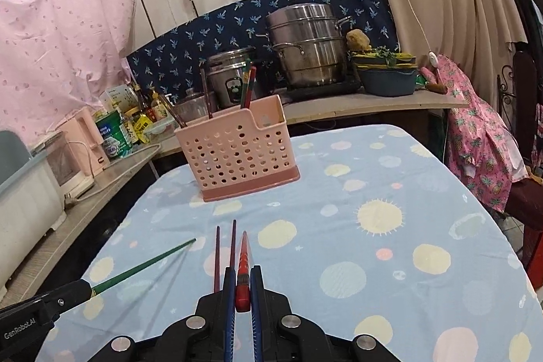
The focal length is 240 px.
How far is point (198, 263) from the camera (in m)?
0.321
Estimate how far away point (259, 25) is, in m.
0.899
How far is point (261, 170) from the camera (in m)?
0.409
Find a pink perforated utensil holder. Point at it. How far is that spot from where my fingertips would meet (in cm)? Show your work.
Where the fingertips would meet: pixel (246, 282), depth ≈ 12.9 cm
Pink perforated utensil holder: pixel (237, 153), depth ≈ 39.8 cm
Ahead = object depth - fingertip depth = 39.8 - 12.9 = 26.9 cm
Right of the fingertips ≈ -1.3 cm
Down from the fingertips ≈ -14.1 cm
Distance = √(ahead² + right² + down²) = √(26.9² + (-1.3)² + (-14.1)²) = 30.4 cm
